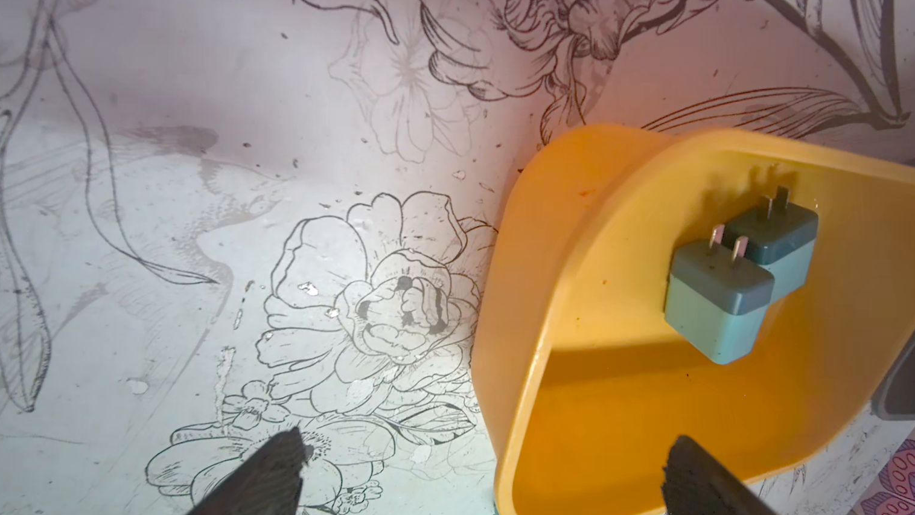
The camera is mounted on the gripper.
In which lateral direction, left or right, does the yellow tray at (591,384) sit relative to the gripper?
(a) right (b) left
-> a
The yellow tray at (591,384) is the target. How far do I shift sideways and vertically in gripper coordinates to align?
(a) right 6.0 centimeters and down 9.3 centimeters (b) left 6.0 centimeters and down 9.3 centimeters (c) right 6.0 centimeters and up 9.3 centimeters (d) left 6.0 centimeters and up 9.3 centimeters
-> a
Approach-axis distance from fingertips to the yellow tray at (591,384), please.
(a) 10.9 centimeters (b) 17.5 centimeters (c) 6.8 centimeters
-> a
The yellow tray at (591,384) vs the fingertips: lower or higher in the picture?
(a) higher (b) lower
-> a
